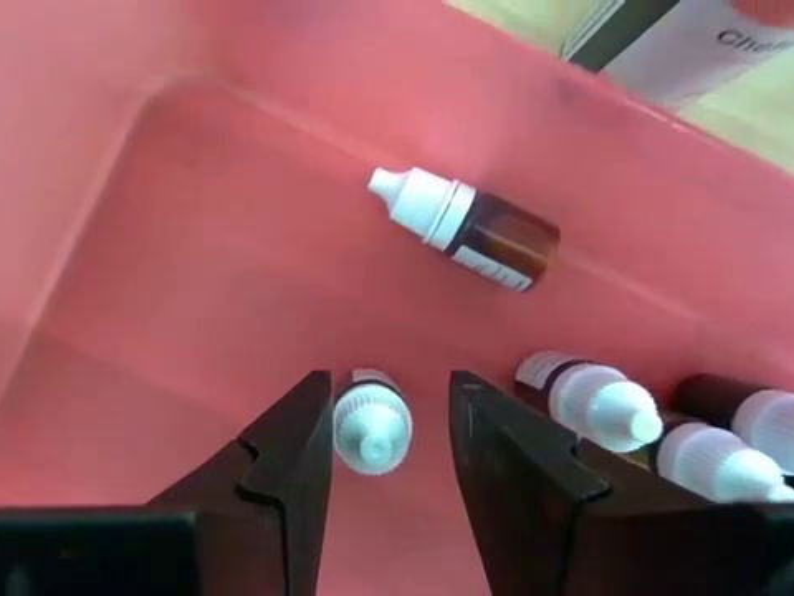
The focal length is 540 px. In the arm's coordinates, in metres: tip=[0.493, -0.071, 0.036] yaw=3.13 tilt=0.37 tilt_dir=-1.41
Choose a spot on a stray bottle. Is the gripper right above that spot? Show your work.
Stray bottle: at (488, 234)
Where the gripper would land: (397, 387)
Gap right in the image ≈ 0.023 m
Gap up in the image ≈ 0.035 m
Image right, in the arm's axes = (cos(yaw), sin(yaw)) = (cos(3.13), sin(3.13)) = (-1.000, 0.012)
Image up, in the arm's axes = (-sin(yaw), cos(yaw)) = (-0.012, -1.000)
Move = gap right × image right + gap up × image up = 0.023 × (-1.000, 0.012) + 0.035 × (-0.012, -1.000) = (-0.023, -0.035) m
Target = tip + move = (0.493, -0.071) + (-0.023, -0.035) = (0.470, -0.106) m
Distance to move = √((-0.023)² + (-0.035)²) = 0.042 m
Lined up (within 0.02 m)? 0.042 ≥ 0.02, so no
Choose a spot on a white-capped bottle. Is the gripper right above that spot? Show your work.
White-capped bottle: at (588, 396)
Where the gripper would land: (397, 387)
Gap right in the image ≈ 0.039 m
Gap up in the image ≈ -0.002 m
Image right, in the arm's axes = (cos(yaw), sin(yaw)) = (cos(3.13), sin(3.13)) = (-1.000, 0.012)
Image up, in the arm's axes = (-sin(yaw), cos(yaw)) = (-0.012, -1.000)
Move = gap right × image right + gap up × image up = 0.039 × (-1.000, 0.012) + (-0.002) × (-0.012, -1.000) = (-0.039, 0.002) m
Target = tip + move = (0.493, -0.071) + (-0.039, 0.002) = (0.454, -0.069) m
Distance to move = √((-0.039)² + 0.002²) = 0.039 m
Lined up (within 0.02 m)? 0.039 ≥ 0.02, so no
